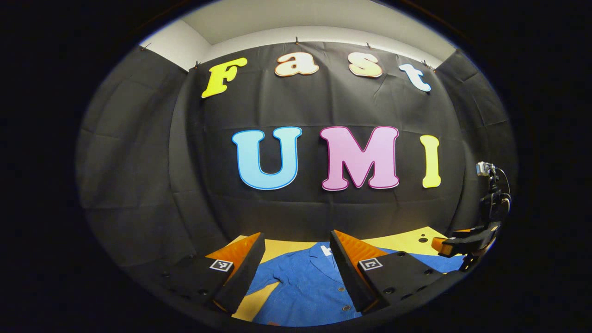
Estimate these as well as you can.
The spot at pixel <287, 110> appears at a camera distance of 66.6 centimeters.
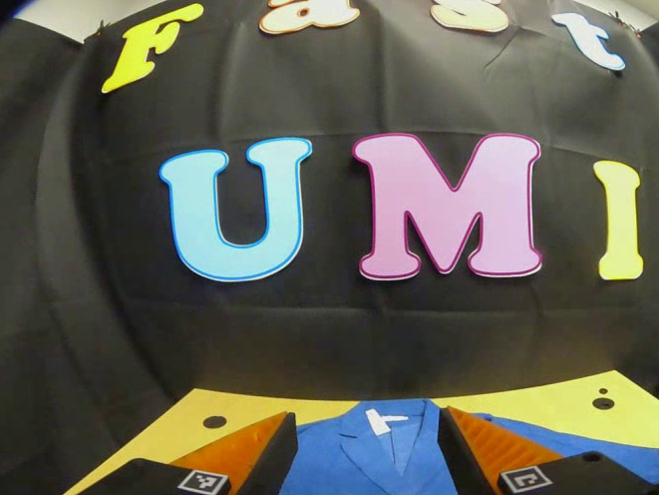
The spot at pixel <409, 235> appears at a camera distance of 58.6 centimeters.
